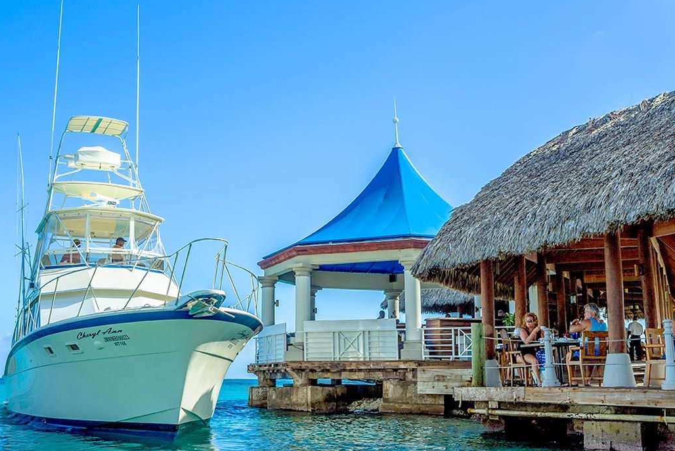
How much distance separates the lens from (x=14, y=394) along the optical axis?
18041 millimetres

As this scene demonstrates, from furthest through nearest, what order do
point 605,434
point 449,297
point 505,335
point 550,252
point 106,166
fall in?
point 449,297
point 106,166
point 550,252
point 505,335
point 605,434

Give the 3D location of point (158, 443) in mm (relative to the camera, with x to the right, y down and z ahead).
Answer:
(-2994, 3639, 12652)

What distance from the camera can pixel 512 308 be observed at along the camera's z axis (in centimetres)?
2378

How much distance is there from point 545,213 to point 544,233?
0.31 m

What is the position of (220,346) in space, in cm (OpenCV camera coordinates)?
(-213, 219, 1371)

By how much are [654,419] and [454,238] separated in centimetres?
422

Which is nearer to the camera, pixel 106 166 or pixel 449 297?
pixel 106 166

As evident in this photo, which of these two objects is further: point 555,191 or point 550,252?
point 550,252

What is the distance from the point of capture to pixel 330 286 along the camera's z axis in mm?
22770

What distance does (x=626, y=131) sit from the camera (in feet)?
39.5

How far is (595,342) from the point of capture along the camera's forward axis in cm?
1116

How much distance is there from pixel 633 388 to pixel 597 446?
1.02 m

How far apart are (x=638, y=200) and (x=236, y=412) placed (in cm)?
1437

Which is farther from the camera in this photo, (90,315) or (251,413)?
(251,413)

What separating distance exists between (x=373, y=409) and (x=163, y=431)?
277 inches

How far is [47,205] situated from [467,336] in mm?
10452

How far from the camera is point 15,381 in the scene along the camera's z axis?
17.8 meters

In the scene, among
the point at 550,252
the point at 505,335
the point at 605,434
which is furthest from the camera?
the point at 550,252

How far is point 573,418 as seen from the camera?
1002cm

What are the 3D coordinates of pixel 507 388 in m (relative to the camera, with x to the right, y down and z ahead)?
(2.34, 2.26, 10.73)

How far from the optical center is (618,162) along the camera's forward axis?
10792 mm

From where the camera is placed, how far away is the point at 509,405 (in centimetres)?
1091
